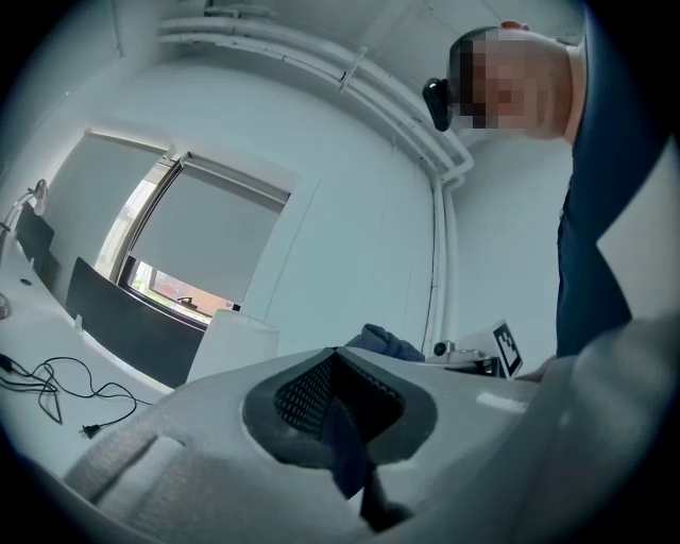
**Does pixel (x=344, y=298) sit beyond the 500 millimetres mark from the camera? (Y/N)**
Y.

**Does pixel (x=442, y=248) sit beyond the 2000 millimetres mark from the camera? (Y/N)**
N.

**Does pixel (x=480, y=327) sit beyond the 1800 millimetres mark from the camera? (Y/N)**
N.

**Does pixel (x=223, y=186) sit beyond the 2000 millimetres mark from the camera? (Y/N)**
N.

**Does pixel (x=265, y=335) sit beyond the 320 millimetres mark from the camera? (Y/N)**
N.

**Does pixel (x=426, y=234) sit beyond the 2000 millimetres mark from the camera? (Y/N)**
N.

